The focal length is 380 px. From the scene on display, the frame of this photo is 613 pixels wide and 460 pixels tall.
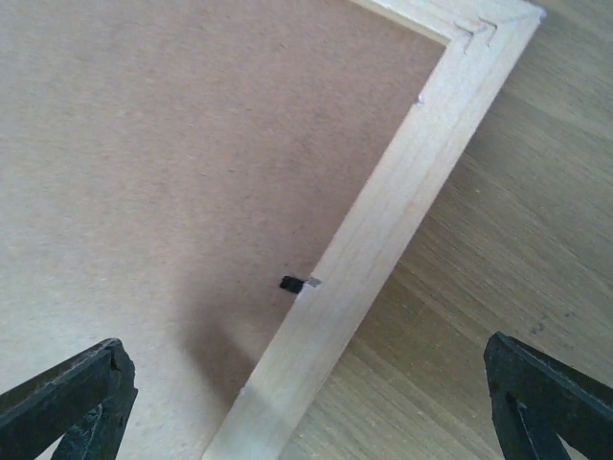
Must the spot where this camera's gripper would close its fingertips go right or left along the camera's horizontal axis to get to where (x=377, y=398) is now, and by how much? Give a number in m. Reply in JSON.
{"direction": "right", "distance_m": 0.022}

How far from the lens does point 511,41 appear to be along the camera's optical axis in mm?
100

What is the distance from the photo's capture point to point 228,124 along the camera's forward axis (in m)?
0.116

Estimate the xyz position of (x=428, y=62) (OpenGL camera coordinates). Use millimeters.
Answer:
(35, 49, -107)

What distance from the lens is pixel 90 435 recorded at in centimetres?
8.2

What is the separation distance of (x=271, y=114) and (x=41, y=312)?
0.097 meters

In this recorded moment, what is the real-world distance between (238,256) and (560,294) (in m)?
0.101

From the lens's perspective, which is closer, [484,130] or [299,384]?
[299,384]

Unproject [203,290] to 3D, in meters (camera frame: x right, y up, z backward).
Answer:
(-0.031, -0.018, -0.112)

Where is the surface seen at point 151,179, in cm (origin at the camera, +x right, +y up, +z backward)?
(-4.9, 1.6, -11.8)

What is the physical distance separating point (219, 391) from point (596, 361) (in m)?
0.114

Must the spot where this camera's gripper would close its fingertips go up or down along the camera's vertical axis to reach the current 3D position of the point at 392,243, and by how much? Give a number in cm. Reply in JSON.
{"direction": "up", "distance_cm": 3.0}

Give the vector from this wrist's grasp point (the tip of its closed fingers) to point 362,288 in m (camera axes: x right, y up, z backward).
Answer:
(0.014, 0.017, -0.005)

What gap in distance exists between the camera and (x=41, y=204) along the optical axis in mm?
123

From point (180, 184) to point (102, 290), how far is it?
0.042m

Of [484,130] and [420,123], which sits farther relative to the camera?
[484,130]

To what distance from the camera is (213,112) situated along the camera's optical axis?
0.384ft

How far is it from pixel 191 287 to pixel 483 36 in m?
0.109

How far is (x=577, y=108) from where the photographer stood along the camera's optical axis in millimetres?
119

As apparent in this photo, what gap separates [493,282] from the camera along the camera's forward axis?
0.119 metres

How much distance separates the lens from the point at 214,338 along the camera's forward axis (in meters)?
0.111

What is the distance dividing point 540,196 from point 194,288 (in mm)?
112

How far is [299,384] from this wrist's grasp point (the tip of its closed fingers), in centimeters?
1.2

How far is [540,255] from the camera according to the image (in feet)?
0.386
